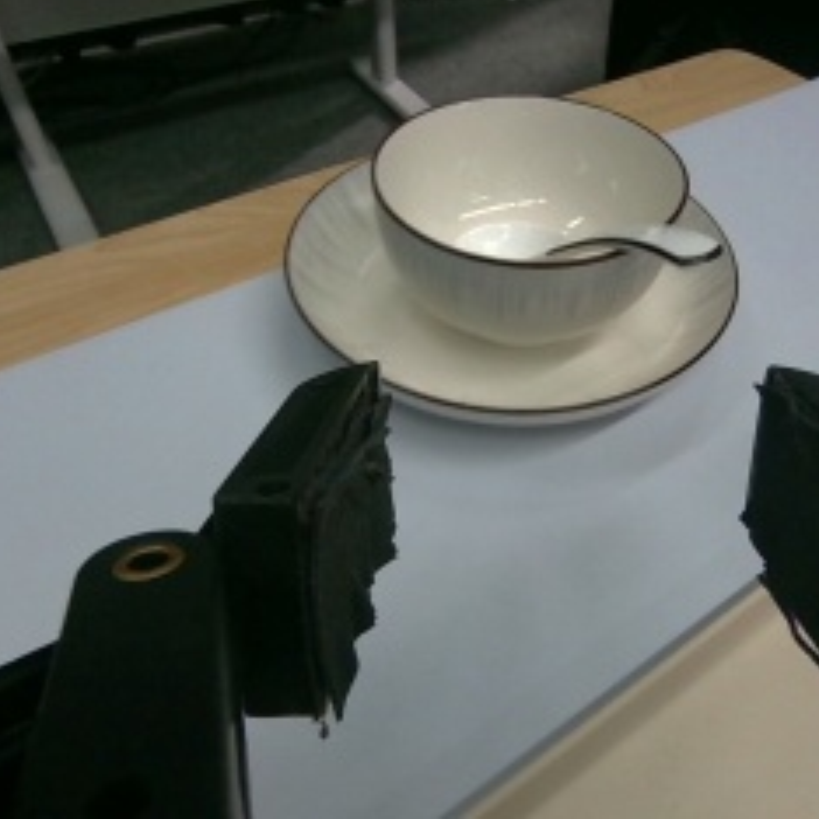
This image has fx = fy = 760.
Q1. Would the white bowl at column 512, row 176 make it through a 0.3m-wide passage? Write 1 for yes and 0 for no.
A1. 1

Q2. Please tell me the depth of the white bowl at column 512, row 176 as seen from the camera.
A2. 32.0cm, roughly.

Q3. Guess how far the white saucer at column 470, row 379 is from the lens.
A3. Somewhere near 28.6cm.

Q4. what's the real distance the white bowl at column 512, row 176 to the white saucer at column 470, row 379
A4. Close to 9.4cm.

